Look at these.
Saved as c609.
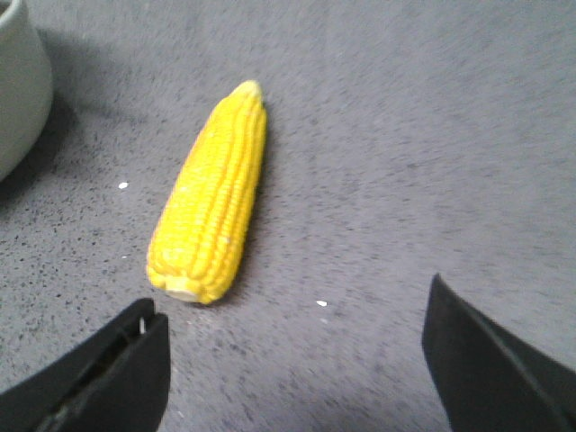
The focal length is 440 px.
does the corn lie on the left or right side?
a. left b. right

a.

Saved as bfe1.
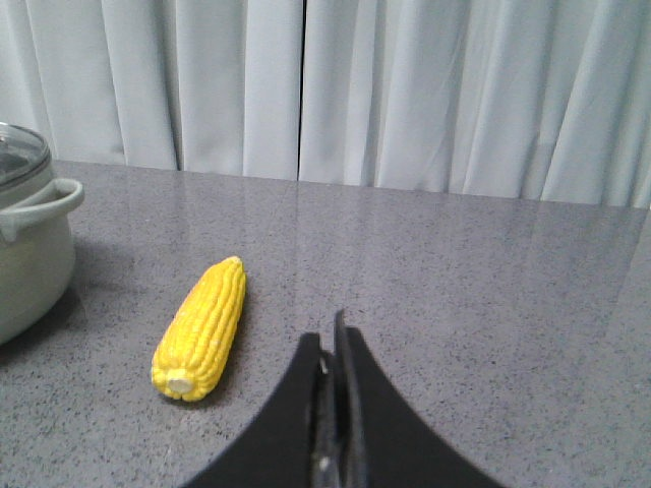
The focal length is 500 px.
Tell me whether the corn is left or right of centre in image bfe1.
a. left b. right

a.

